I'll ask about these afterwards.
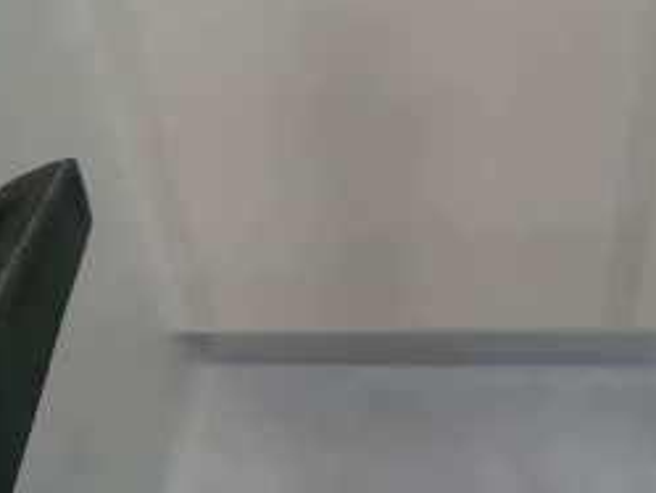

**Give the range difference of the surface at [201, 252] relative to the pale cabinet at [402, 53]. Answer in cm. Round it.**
Approximately 14 centimeters.

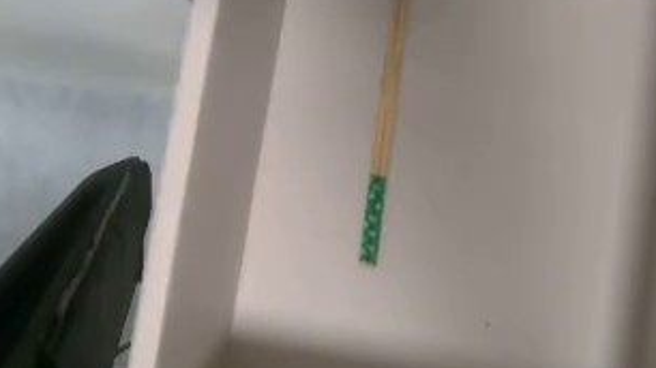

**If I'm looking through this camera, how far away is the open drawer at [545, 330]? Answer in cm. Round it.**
Approximately 52 centimeters.

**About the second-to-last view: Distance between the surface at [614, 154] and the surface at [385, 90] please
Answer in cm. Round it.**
Approximately 19 centimeters.

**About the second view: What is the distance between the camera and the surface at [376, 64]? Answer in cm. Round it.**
Approximately 57 centimeters.

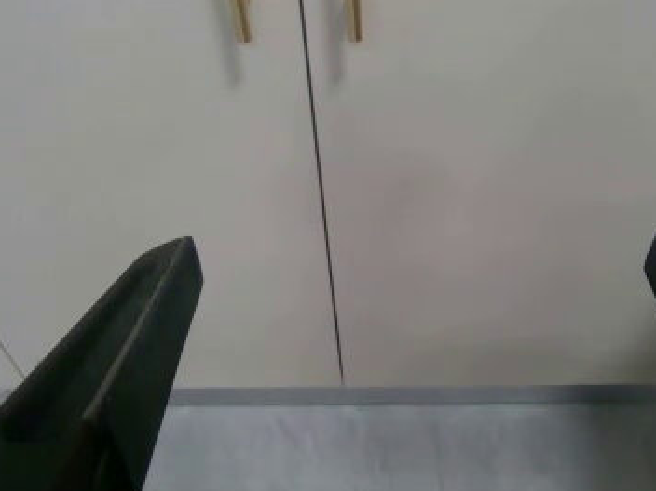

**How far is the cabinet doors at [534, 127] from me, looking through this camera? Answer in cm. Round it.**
Approximately 50 centimeters.

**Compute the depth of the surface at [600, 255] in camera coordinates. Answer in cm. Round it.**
Approximately 59 centimeters.

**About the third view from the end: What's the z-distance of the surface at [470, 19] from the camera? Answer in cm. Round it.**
Approximately 61 centimeters.

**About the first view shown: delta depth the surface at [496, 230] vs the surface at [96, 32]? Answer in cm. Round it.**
Approximately 11 centimeters.

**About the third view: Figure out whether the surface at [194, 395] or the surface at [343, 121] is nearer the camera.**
The surface at [343, 121].

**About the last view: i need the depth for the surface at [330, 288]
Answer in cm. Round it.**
Approximately 63 centimeters.

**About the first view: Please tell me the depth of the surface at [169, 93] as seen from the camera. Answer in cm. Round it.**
Approximately 66 centimeters.

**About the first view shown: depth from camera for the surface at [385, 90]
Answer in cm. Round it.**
Approximately 65 centimeters.

